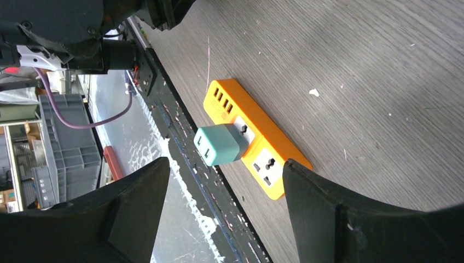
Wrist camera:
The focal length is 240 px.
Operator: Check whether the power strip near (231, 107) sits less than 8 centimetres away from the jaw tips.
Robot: No
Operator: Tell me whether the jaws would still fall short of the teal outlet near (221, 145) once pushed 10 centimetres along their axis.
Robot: No
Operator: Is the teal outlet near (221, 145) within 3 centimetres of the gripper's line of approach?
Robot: No
